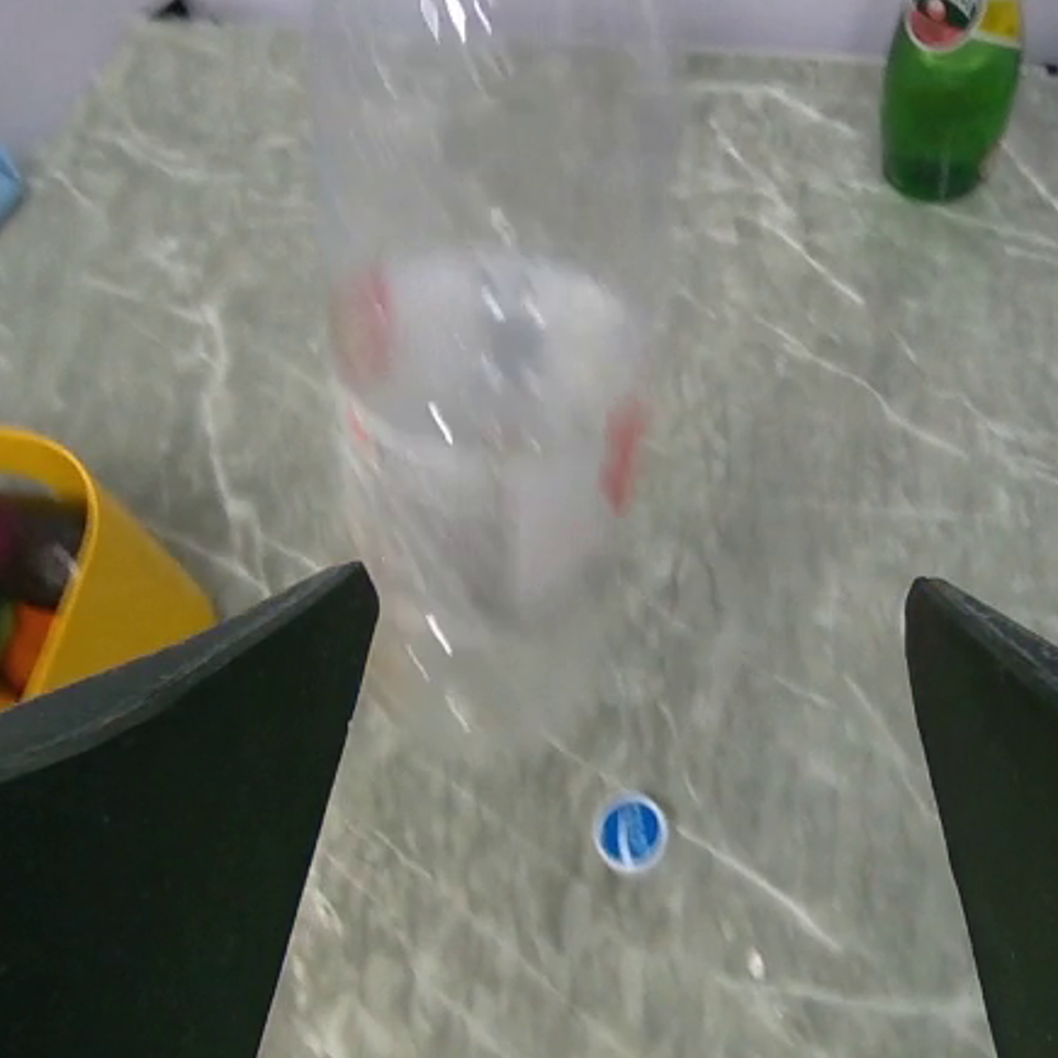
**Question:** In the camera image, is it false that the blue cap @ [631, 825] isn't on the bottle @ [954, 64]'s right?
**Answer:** no

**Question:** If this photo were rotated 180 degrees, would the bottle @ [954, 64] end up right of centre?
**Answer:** no

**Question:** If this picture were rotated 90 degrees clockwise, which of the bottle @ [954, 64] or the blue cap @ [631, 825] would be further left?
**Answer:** the blue cap

